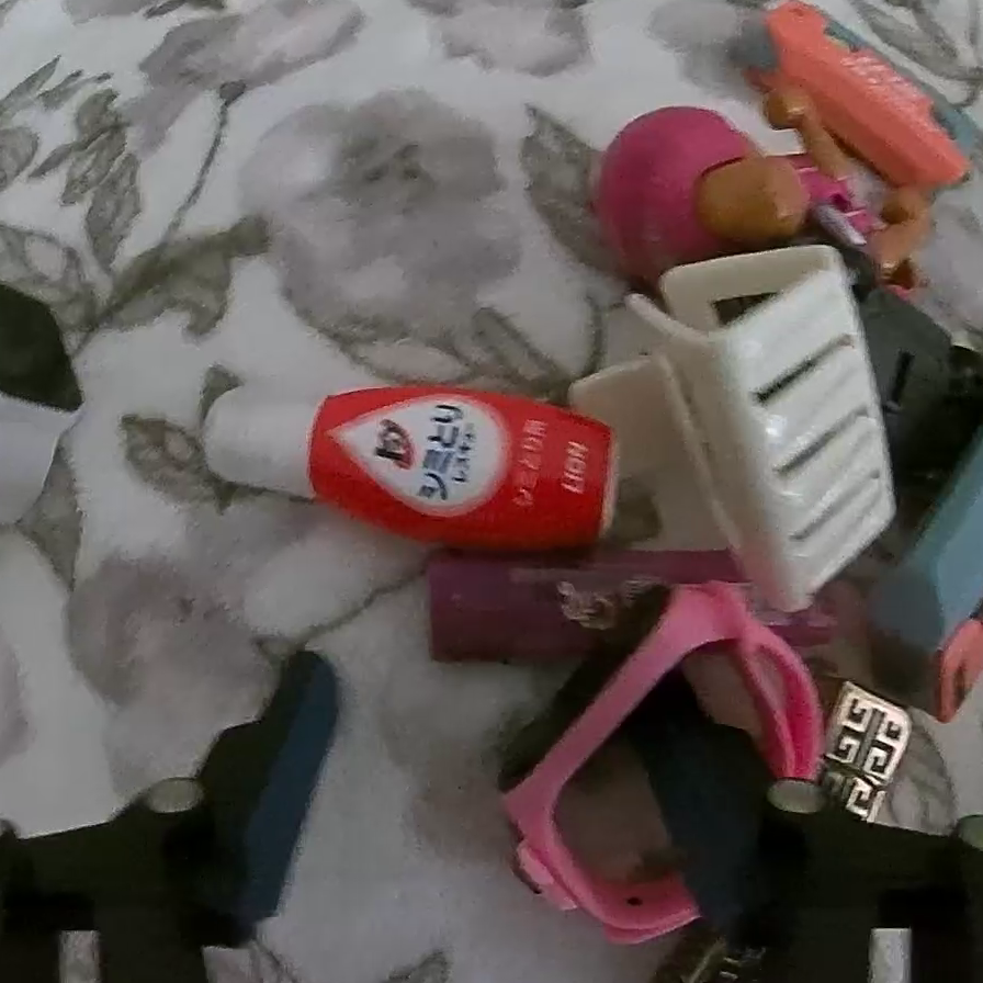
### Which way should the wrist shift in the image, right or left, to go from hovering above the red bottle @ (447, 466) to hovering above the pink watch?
right

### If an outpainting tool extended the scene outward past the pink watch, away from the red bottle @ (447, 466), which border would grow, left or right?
right

